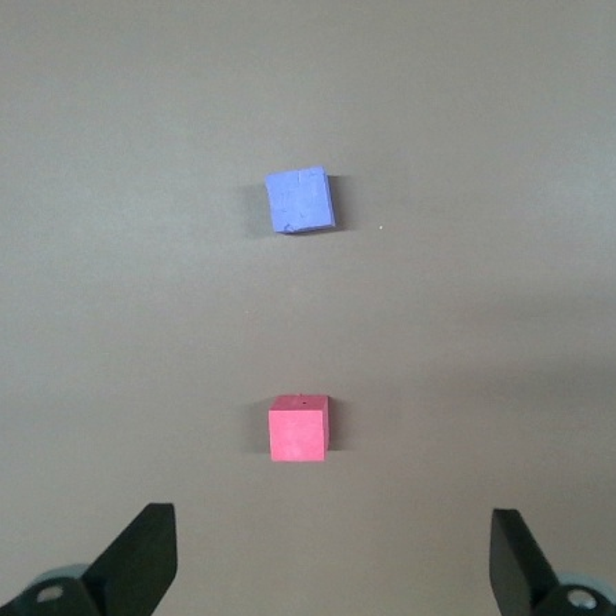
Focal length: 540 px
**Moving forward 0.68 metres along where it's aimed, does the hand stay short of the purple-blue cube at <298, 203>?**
no

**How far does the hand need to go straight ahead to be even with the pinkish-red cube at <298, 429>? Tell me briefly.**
0.428 metres along the approach axis.

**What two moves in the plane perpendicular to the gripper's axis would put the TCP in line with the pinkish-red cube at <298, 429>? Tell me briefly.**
Go 0.068 metres left and 0.079 metres down.

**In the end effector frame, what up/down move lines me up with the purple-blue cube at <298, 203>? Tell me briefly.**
Roughly 0.164 metres up.

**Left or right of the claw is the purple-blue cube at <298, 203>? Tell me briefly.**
Confirmed: left.

